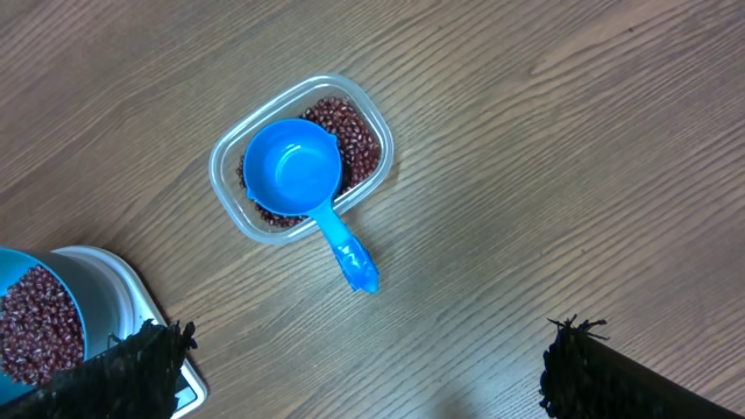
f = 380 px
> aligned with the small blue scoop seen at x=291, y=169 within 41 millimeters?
No
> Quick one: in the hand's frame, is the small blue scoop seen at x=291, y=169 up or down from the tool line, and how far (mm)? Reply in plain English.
In the gripper's own frame, the vertical correction needed to align with the small blue scoop seen at x=291, y=169 is 50 millimeters down.
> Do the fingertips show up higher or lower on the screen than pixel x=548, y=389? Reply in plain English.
The fingertips are higher in the picture.
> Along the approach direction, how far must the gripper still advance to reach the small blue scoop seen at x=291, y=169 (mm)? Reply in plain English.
Projected onto the approach axis, the distance from the fingertips to the small blue scoop seen at x=291, y=169 comes to 284 millimeters.
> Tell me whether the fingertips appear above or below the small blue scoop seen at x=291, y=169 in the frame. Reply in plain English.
In the frame, the fingertips are below the small blue scoop seen at x=291, y=169.
